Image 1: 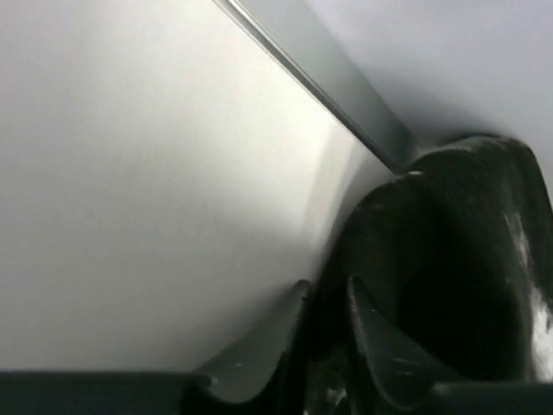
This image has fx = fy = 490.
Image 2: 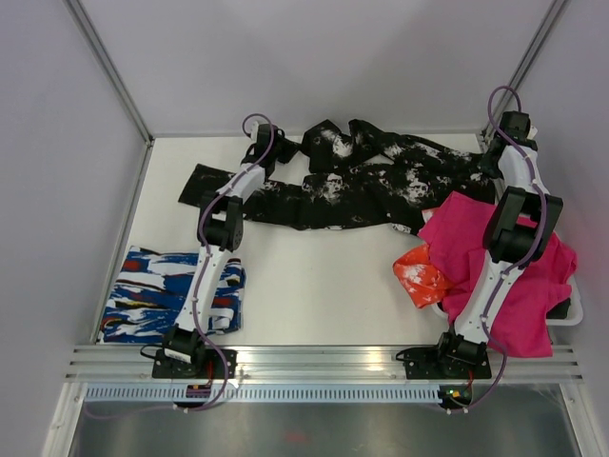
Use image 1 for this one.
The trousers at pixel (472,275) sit 15 centimeters from the camera.
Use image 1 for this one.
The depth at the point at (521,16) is 13 centimeters.
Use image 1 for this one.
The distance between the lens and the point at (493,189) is 15 centimeters.
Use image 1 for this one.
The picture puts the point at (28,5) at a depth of 8 centimeters.
